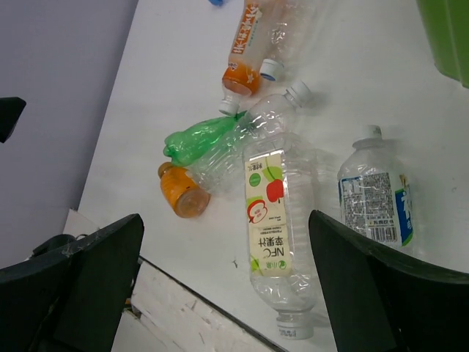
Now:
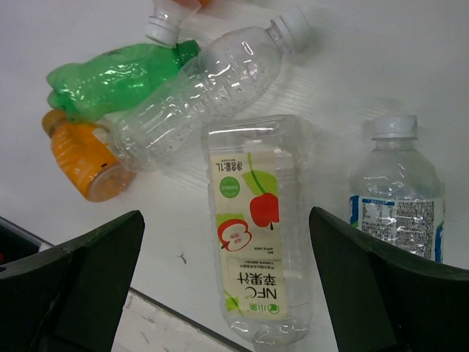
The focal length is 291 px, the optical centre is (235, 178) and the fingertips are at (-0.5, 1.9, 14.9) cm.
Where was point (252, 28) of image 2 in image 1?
[274, 95]
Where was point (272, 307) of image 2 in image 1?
[281, 263]
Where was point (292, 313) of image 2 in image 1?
[295, 267]
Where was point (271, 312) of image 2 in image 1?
[281, 268]
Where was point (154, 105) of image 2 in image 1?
[218, 145]
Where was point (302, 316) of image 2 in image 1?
[303, 271]
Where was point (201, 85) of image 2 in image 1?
[245, 129]
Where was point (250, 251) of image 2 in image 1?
[266, 221]
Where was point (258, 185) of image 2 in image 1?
[271, 175]
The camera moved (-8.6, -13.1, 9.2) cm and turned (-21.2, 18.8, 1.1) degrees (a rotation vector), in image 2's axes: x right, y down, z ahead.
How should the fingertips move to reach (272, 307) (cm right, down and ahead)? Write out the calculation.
Same point in image 1: (281, 263)
Lens distortion: small
With the camera's turn undone = (281, 263) rotated by (21.2, -18.8, -1.1) degrees = (184, 152)
Shift in y = 152 − 307 = -155 px
Pixels from centre = 152 − 178 = -26 px
Depth = (focal length × move down − pixels from centre × move ahead) / shift = (291 × (-13.1) − (-26) × 9.2) / (-155) = (-3812.1 − (-239.2)) / (-155) = -3572.9 / (-155) = 23.1 cm
Right of the camera = (x − centre x) × depth / focal length = (272 − 235) × 23.1 / 291 = 2.9 cm
Down from the camera = (y − centre y) × depth / focal length = (307 − 178) × 23.1 / 291 = 10.2 cm
From the fingertips = (right, down, depth) − fingertips = (2.9, 10.2, 23.1) − (-0.5, 1.9, 14.9) = (3.4, 8.3, 8.2) cm
Would the fingertips close on that exact spot? no
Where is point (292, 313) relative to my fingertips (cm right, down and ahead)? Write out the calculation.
Same point in image 1: (295, 267)
Lens distortion: small
With the camera's turn undone = (295, 267) rotated by (21.2, -18.8, -1.1) degrees = (198, 155)
Shift in y = 155 − 313 = -158 px
Pixels from centre = 155 − 178 = -23 px
Depth = (focal length × move down − pixels from centre × move ahead) / shift = (291 × (-13.1) − (-23) × 9.2) / (-158) = (-3812.1 − (-211.6)) / (-158) = -3600.5 / (-158) = 22.8 cm
Right of the camera = (x − centre x) × depth / focal length = (292 − 235) × 22.8 / 291 = 4.5 cm
Down from the camera = (y − centre y) × depth / focal length = (313 − 178) × 22.8 / 291 = 10.6 cm
From the fingertips = (right, down, depth) − fingertips = (4.5, 10.6, 22.8) − (-0.5, 1.9, 14.9) = (5.0, 8.7, 7.9) cm
Would the fingertips close on that exact spot? no
